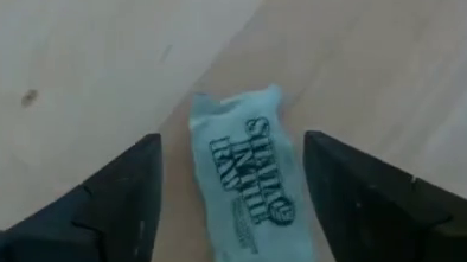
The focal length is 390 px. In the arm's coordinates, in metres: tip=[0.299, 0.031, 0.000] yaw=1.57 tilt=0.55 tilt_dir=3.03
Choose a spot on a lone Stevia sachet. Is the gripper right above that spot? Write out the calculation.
Lone Stevia sachet: at (244, 180)
Where the gripper would land: (227, 144)
Error right in the image ~ 0.005 m
Error up in the image ~ -0.010 m
Image right, in the arm's axes = (cos(yaw), sin(yaw)) = (cos(1.57), sin(1.57)) = (0.001, 1.000)
Image up, in the arm's axes = (-sin(yaw), cos(yaw)) = (-1.000, 0.001)
Move = error right * image right + error up * image up = 0.005 * (0.001, 1.000) + (-0.010) * (-1.000, 0.001) = (0.010, 0.005) m
Target = tip + move = (0.299, 0.031) + (0.010, 0.005) = (0.309, 0.036) m
Length of the move = sqrt(0.010**2 + 0.005**2) = 0.011 m
Lined up (within 0.02 m)? 0.011 < 0.02, so yes
